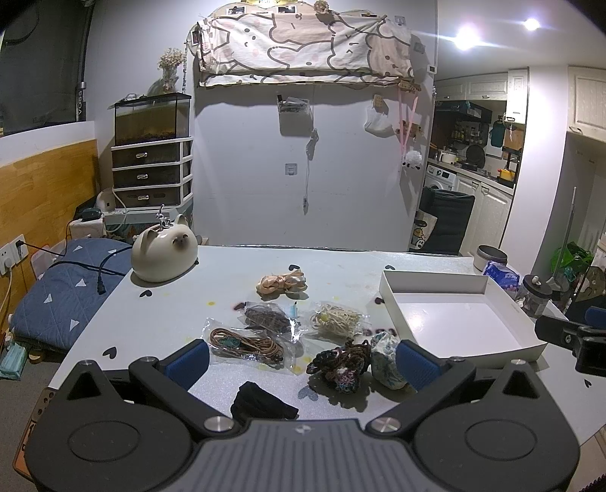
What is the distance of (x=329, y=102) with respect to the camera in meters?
1.097

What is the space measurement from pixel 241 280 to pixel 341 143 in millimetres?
903

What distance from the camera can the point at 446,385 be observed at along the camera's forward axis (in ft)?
0.236

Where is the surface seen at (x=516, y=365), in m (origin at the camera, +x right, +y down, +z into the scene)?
(0.074, 0.032, 0.073)

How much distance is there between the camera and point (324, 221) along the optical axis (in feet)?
4.537

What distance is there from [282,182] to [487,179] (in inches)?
75.41

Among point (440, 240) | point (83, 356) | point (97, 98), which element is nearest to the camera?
point (83, 356)

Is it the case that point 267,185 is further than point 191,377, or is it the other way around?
point 267,185

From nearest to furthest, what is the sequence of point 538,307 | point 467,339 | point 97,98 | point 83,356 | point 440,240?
point 83,356
point 467,339
point 538,307
point 97,98
point 440,240

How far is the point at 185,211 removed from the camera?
1157mm

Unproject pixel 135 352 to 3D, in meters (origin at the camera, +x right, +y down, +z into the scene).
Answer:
(-0.278, 0.130, 0.401)

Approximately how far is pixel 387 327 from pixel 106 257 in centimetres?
89.3

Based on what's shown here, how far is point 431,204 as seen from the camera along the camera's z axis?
55.55 inches

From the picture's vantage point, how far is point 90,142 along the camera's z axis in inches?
39.73

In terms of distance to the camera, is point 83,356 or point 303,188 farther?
point 303,188

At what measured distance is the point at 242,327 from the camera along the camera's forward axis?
48.9 cm

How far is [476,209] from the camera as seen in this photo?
2210 millimetres

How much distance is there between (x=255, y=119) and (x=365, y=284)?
0.931m

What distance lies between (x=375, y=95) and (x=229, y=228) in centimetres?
96.0

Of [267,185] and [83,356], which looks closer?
[83,356]

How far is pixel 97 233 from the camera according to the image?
3.183 feet

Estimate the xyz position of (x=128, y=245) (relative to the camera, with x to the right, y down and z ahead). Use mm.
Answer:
(-640, -106, 899)

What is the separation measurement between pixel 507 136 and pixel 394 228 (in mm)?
1794
